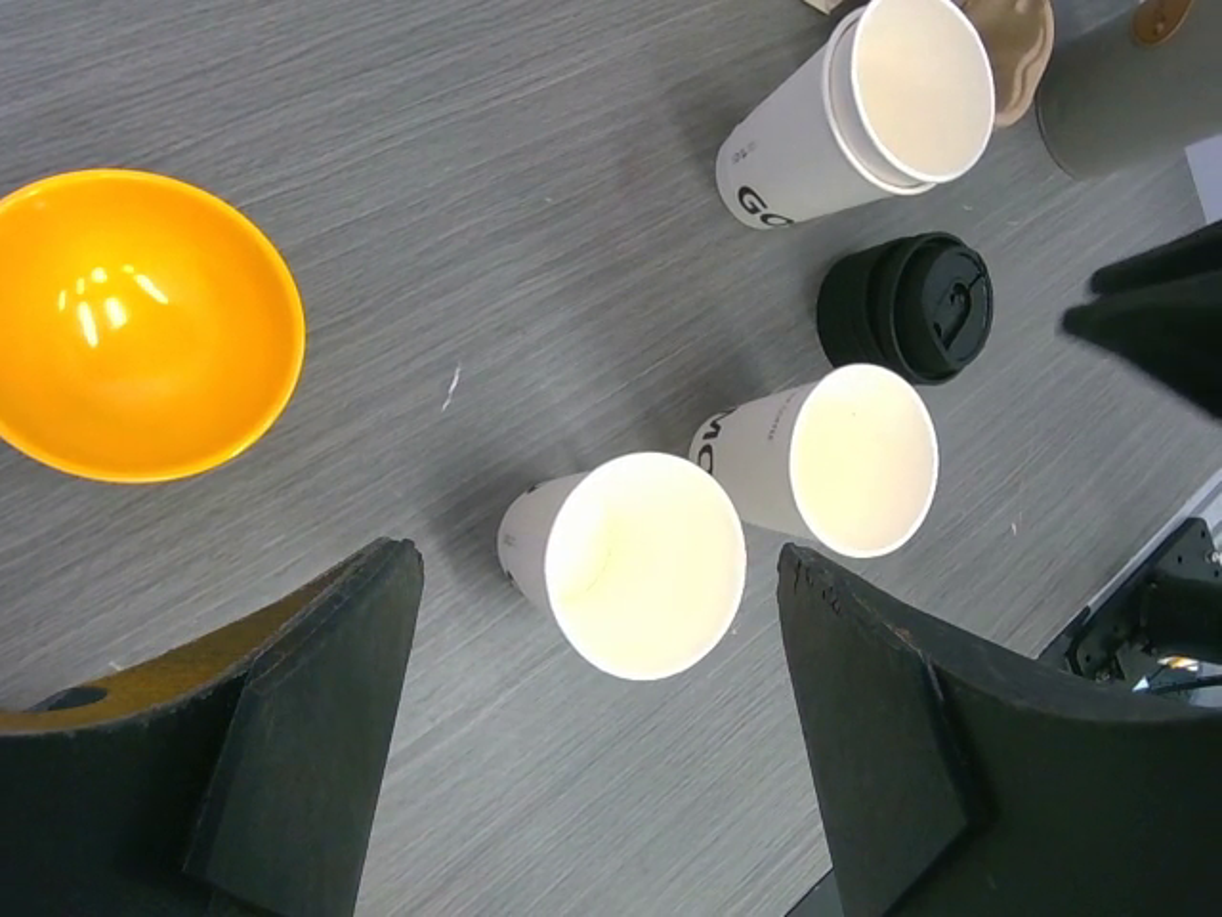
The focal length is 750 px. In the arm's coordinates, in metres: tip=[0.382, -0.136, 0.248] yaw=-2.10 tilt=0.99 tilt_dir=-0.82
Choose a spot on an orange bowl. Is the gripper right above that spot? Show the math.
Orange bowl: pixel (155, 323)
Spot straight below the gripper: (405, 523)
Error right in the picture ≈ -0.104 m
Error up in the picture ≈ 0.083 m
Picture right, in the arm's axes = (cos(yaw), sin(yaw)) = (cos(-2.10), sin(-2.10)) = (-0.505, -0.863)
Picture up, in the arm's axes = (-sin(yaw), cos(yaw)) = (0.863, -0.505)
Move = error right × picture right + error up × picture up = -0.104 × (-0.505, -0.863) + 0.083 × (0.863, -0.505) = (0.124, 0.048) m
Target = tip + move = (0.382, -0.136) + (0.124, 0.048) = (0.506, -0.088) m
Length of the move = √(0.124² + 0.048²) = 0.133 m
Lined up (within 0.02 m)? 0.133 ≥ 0.02, so no
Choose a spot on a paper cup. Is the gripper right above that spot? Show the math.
Paper cup: pixel (829, 459)
Spot straight below the gripper: (405, 523)
Error right in the picture ≈ 0.197 m
Error up in the picture ≈ 0.031 m
Picture right, in the arm's axes = (cos(yaw), sin(yaw)) = (cos(-2.10), sin(-2.10)) = (-0.505, -0.863)
Picture up, in the arm's axes = (-sin(yaw), cos(yaw)) = (0.863, -0.505)
Move = error right × picture right + error up × picture up = 0.197 × (-0.505, -0.863) + 0.031 × (0.863, -0.505) = (-0.073, -0.186) m
Target = tip + move = (0.382, -0.136) + (-0.073, -0.186) = (0.309, -0.322) m
Length of the move = √((-0.073)² + (-0.186)²) = 0.200 m
Lined up (within 0.02 m)? 0.200 ≥ 0.02, so no
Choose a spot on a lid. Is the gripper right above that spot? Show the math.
Lid: pixel (944, 297)
Spot straight below the gripper: (405, 523)
Error right in the picture ≈ 0.288 m
Error up in the picture ≈ 0.127 m
Picture right, in the arm's axes = (cos(yaw), sin(yaw)) = (cos(-2.10), sin(-2.10)) = (-0.505, -0.863)
Picture up, in the arm's axes = (-sin(yaw), cos(yaw)) = (0.863, -0.505)
Move = error right × picture right + error up × picture up = 0.288 × (-0.505, -0.863) + 0.127 × (0.863, -0.505) = (-0.036, -0.313) m
Target = tip + move = (0.382, -0.136) + (-0.036, -0.313) = (0.346, -0.449) m
Length of the move = √((-0.036)² + (-0.313)²) = 0.315 m
Lined up (within 0.02 m)? 0.315 ≥ 0.02, so no
